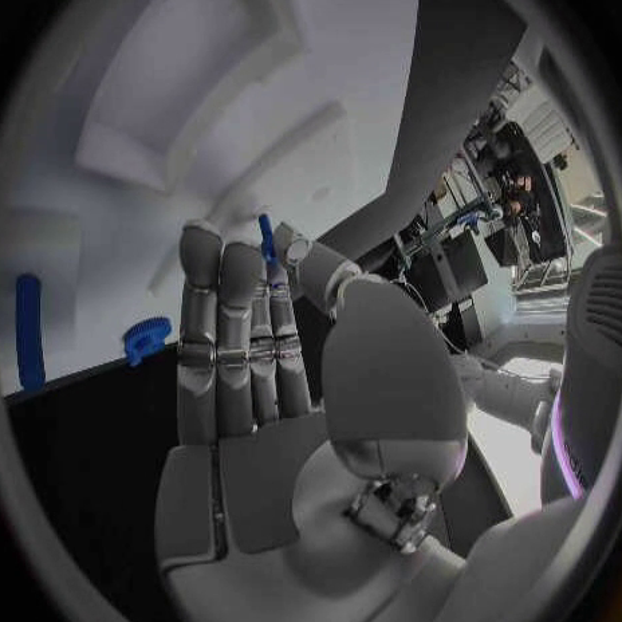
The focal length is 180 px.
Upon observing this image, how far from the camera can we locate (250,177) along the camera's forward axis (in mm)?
90

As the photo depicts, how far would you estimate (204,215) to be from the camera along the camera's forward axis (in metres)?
0.098

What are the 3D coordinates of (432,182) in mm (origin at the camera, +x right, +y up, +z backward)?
(229, 194, -264)

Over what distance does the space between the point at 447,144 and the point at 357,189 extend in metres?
0.145

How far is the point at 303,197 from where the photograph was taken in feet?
0.439

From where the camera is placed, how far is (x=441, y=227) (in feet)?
2.806

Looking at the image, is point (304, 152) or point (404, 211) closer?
point (304, 152)

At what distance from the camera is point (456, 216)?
782mm

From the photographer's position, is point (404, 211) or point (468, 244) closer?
point (404, 211)

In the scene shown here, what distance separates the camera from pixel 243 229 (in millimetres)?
128

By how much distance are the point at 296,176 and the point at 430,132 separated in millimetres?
156

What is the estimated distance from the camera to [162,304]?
15.0cm

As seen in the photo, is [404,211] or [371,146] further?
[404,211]

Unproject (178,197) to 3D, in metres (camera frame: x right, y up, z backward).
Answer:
(-0.071, 0.049, -0.075)

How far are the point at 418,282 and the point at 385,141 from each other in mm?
1196

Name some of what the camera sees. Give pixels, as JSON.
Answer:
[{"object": "small blue peg", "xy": [267, 239]}]

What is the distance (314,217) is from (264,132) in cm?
11.0

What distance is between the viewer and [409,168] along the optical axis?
0.186 metres
